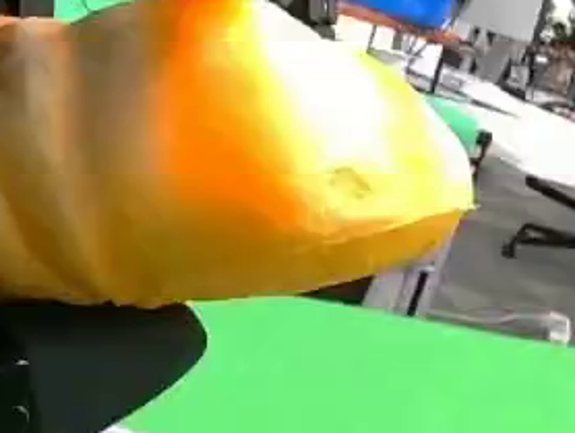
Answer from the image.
straight-line distance the surface at (571, 363) to the surface at (96, 237)	53.6 centimeters
the surface at (416, 61) or the surface at (528, 255) farther away	The surface at (528, 255)
camera-nearest of the surface at (571, 363) and the surface at (212, 309)	The surface at (212, 309)
the surface at (96, 237) depth	9.0 centimeters
closest to lens, the surface at (499, 249) or the surface at (58, 177)	The surface at (58, 177)
3D dist the surface at (58, 177) to the surface at (499, 249)	359.4 centimeters
